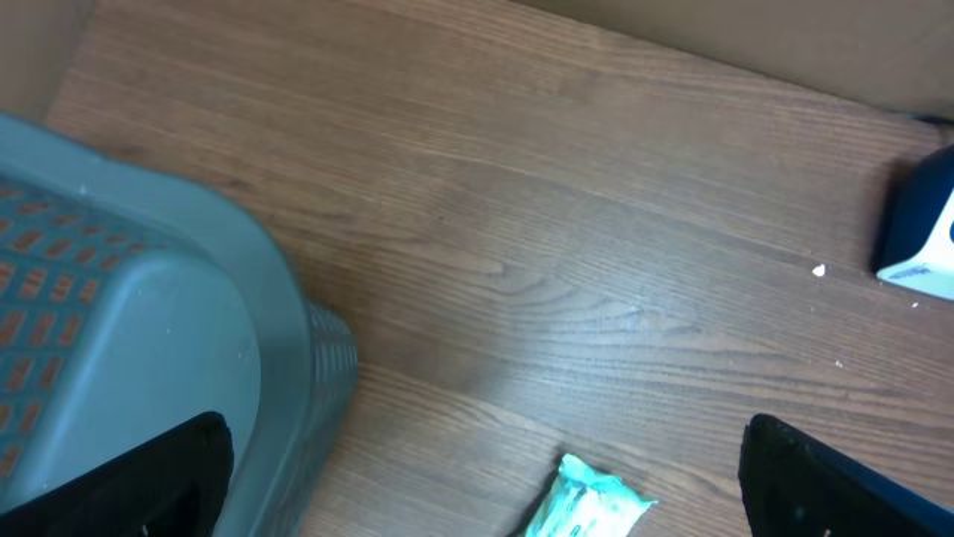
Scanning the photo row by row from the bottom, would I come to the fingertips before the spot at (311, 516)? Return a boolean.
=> False
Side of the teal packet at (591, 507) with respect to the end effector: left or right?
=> Right
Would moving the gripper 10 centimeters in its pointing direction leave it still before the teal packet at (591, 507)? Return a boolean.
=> True
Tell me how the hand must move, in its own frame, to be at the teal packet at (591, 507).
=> Right: 8.9 centimeters / down: 26.7 centimeters / forward: 19.1 centimeters
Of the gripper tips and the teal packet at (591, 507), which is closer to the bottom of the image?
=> The teal packet at (591, 507)
